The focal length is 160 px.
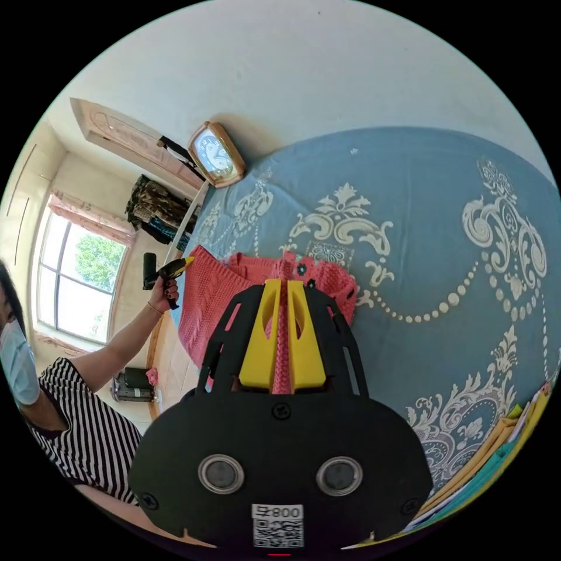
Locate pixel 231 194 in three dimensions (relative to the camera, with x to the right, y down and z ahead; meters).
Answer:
(-0.264, -0.464, 0.738)

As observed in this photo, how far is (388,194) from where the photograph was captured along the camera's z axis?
0.264 meters

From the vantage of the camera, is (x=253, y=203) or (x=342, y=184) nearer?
(x=342, y=184)

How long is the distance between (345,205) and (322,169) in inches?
6.87

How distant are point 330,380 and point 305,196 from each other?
0.448m

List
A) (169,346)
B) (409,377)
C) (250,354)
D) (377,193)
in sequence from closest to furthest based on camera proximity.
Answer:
1. (250,354)
2. (409,377)
3. (377,193)
4. (169,346)

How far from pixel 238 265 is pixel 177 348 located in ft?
7.401

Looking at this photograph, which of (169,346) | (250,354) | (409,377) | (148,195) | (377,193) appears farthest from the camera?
(169,346)

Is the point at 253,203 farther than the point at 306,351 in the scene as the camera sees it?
Yes

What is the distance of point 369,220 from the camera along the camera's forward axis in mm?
282

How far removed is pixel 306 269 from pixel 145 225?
2735mm

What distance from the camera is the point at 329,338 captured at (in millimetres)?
76

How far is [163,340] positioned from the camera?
250.2cm

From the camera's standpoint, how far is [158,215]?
155.7cm

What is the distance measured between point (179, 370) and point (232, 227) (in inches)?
86.85

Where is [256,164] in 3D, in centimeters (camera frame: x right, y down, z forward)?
(-12.9, -58.9, 66.8)

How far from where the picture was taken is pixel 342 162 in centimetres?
35.3

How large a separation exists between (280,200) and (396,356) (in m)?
0.492

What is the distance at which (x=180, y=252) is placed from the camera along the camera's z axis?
8.331ft

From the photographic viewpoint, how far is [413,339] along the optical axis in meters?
0.189

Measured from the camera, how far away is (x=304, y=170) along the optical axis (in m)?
0.438

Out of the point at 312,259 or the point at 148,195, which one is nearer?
the point at 312,259

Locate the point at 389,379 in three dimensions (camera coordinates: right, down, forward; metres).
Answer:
(0.163, 0.144, 0.192)
